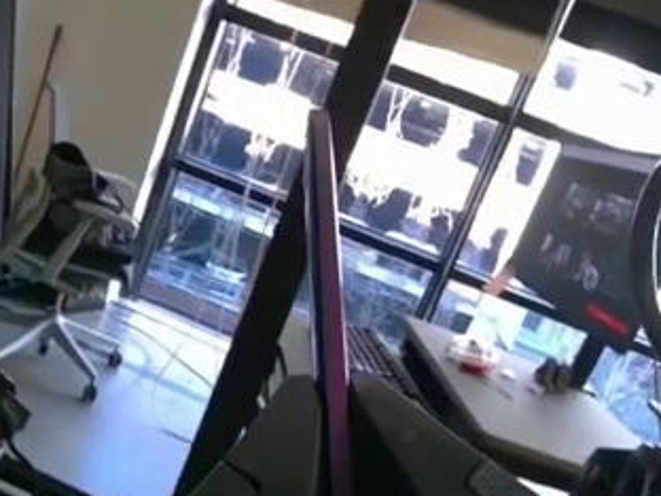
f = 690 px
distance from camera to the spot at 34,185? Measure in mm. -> ~2851 mm
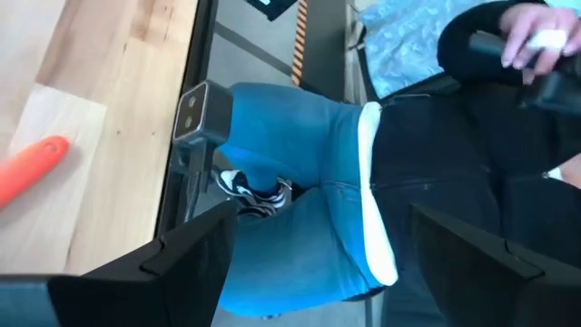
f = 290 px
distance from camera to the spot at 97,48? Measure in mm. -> ~227 mm
